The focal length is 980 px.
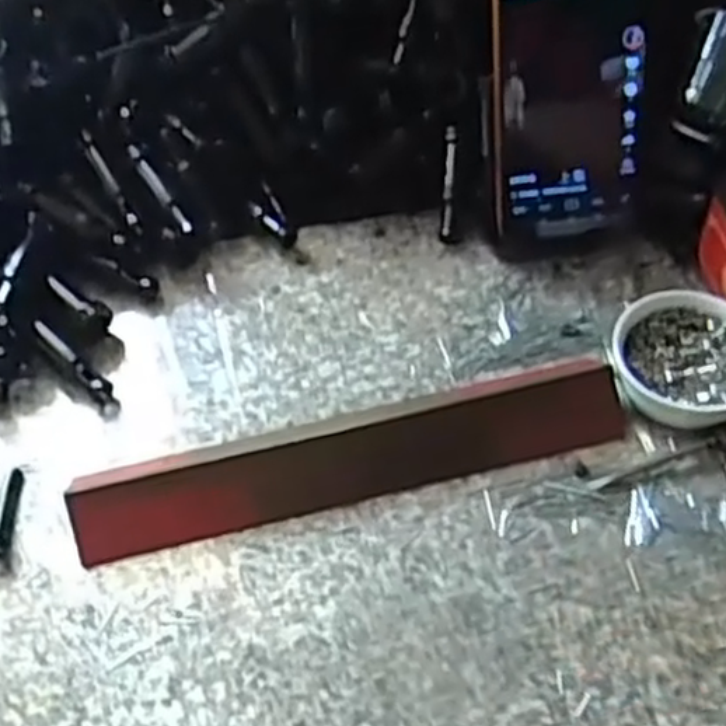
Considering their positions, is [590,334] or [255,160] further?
[255,160]

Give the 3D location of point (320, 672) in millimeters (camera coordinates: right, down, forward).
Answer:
(-18, 130, 411)

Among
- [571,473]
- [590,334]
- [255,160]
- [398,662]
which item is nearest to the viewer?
[398,662]

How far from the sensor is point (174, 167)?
55.8 centimetres

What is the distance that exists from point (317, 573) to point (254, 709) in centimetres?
6.5

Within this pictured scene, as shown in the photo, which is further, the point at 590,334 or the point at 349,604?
the point at 590,334

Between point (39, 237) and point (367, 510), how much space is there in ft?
0.77

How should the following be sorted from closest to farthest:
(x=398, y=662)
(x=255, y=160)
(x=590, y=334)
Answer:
(x=398, y=662)
(x=590, y=334)
(x=255, y=160)

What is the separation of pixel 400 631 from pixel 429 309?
0.610ft

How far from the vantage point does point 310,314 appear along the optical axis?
1.768ft

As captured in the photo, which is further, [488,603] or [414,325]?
[414,325]

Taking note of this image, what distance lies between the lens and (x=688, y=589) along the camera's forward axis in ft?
1.40

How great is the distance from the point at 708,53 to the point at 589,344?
7.11 inches

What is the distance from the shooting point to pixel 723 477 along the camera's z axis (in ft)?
1.51

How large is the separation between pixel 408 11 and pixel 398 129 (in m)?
0.07

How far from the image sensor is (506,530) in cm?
45.0

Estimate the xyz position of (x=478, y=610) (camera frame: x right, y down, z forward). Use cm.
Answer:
(5.0, 10.7, 42.5)

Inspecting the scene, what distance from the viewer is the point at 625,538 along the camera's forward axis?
44.3 cm

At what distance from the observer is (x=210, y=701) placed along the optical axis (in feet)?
1.33

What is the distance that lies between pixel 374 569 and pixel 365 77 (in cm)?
28.4

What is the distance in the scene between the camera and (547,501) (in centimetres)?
45.7

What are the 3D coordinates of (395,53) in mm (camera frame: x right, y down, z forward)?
(19, -178, 569)

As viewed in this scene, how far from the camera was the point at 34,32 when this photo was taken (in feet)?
1.90
